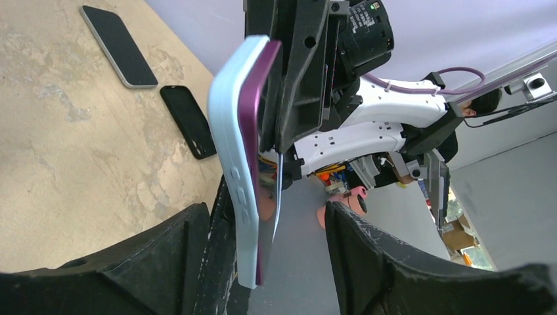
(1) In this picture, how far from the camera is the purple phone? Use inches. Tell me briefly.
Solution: I'd say 4.0 inches.
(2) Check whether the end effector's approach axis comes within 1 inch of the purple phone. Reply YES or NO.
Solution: NO.
